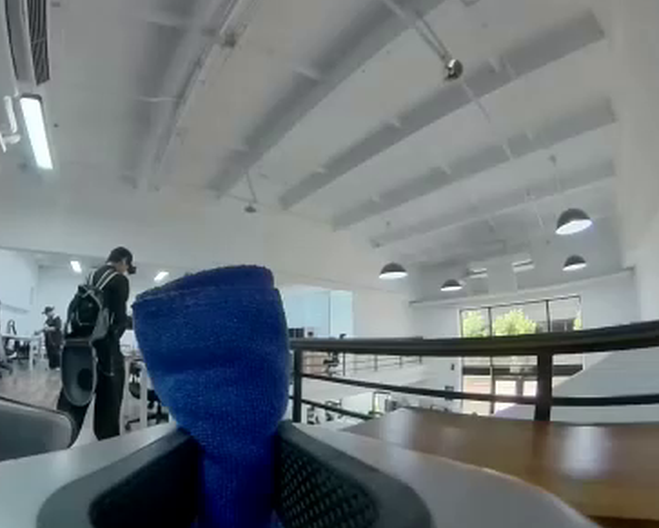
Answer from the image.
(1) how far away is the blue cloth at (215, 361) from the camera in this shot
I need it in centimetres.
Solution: It's 8.0 centimetres away.
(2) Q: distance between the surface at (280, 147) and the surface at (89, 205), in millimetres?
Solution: Somewhere around 3070 millimetres.
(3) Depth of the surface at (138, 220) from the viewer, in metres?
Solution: The depth is 3.636 metres.
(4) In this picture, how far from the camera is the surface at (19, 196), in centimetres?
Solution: 230.9 centimetres or so.
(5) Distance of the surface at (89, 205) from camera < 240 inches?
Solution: yes
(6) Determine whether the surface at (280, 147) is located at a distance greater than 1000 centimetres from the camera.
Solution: no
